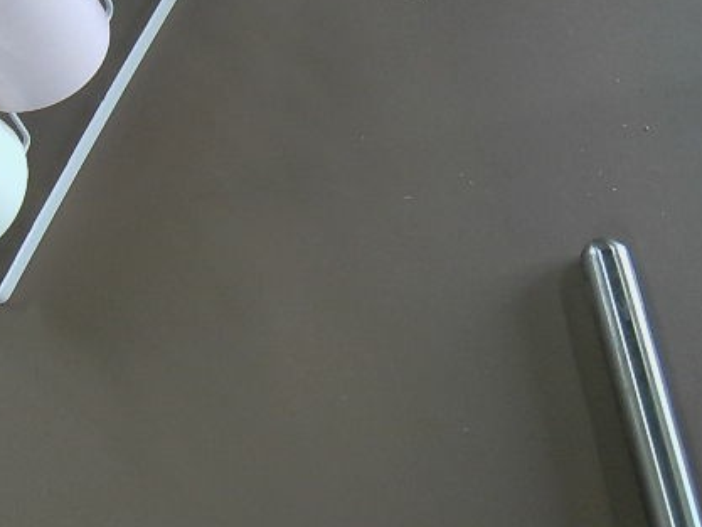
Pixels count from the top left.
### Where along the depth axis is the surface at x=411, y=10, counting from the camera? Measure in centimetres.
45 centimetres.

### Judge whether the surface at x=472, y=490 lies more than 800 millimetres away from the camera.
No.

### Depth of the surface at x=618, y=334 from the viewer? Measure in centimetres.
40 centimetres.

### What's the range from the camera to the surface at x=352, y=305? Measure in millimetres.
407 millimetres.

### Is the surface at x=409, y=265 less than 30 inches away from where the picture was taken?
Yes.

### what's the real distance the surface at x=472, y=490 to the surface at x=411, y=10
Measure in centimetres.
26 centimetres.

